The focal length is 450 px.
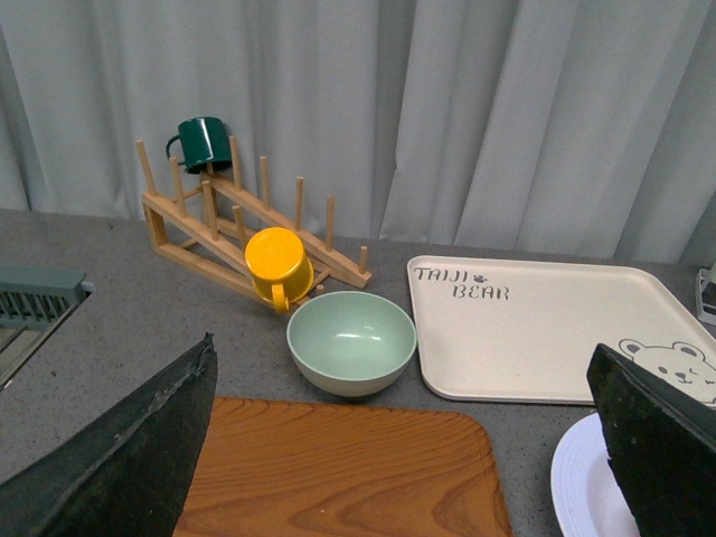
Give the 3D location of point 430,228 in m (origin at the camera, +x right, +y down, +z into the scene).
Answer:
(0.120, -0.077, 0.740)

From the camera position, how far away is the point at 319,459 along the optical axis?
0.391m

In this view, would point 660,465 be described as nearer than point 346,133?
Yes

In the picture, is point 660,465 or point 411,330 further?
point 411,330

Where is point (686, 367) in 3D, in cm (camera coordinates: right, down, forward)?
(39.5, 11.1, 53.0)

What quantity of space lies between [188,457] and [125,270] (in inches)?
24.61

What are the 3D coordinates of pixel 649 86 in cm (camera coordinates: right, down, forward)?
(39.0, -25.2, 59.1)

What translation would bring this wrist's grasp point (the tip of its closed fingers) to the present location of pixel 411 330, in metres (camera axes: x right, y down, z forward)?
(0.047, 0.041, 0.376)

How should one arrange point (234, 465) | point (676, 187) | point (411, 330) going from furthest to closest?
point (676, 187) → point (411, 330) → point (234, 465)

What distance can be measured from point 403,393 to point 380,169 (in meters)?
0.365

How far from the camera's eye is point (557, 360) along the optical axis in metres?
0.526

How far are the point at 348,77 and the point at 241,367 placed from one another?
40.4 cm

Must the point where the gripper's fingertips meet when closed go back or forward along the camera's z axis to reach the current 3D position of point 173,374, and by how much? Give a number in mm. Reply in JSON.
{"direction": "back", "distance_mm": 18}

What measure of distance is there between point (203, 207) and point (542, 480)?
0.576 metres

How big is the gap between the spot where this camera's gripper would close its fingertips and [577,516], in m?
0.337

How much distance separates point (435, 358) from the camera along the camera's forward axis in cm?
51.4

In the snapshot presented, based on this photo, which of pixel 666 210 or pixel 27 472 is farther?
pixel 666 210

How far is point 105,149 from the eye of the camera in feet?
2.305

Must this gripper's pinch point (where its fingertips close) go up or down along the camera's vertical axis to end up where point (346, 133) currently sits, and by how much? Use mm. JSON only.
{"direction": "up", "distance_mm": 224}

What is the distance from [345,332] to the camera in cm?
52.0

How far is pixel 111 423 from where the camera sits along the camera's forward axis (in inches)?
2.81

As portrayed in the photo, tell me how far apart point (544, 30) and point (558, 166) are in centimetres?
19.3

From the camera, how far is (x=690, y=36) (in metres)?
0.565

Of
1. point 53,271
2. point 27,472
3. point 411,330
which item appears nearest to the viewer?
point 27,472

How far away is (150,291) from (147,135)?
25.5 centimetres

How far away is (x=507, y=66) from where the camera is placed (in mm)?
577

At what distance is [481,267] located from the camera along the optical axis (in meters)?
0.693
